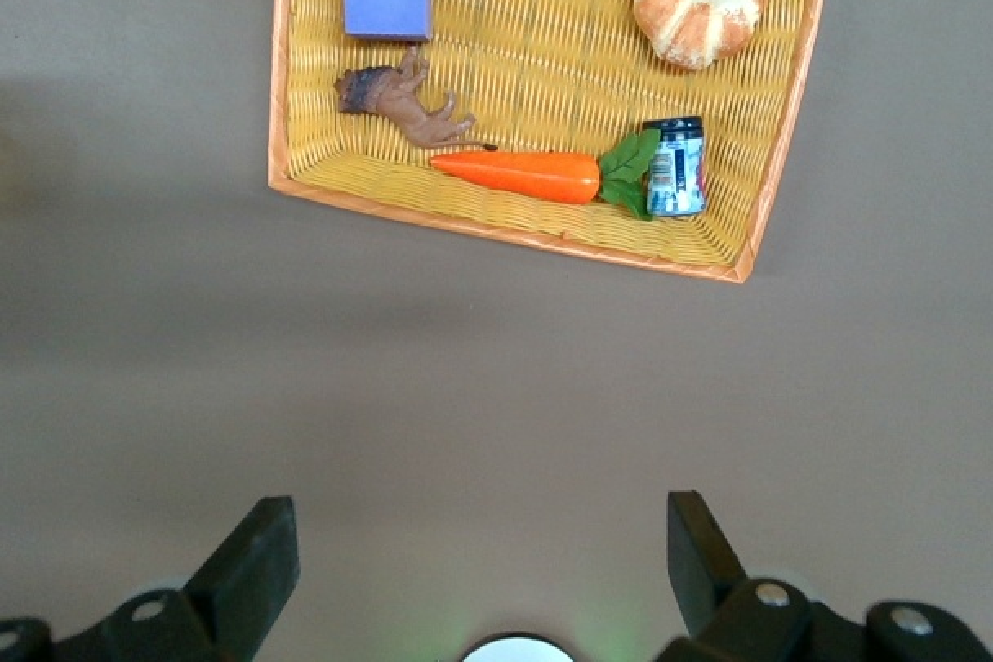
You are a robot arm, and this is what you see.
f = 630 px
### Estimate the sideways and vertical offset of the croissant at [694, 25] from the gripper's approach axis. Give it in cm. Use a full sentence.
To line the gripper up with the croissant at [694, 25] in its own frame, it should move 14.2 centimeters to the right and 20.9 centimeters up.

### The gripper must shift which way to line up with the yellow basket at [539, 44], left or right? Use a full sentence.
In this image, the yellow basket at [539, 44] sits on the gripper's right.

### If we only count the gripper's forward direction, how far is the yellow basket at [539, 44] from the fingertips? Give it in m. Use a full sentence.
Looking down the gripper's axis, the fingertips are behind the yellow basket at [539, 44] by 0.389 meters.

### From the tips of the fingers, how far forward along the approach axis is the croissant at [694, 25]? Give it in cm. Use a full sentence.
Along the tool axis, the croissant at [694, 25] sits beyond the tool tip by 33.9 centimeters.

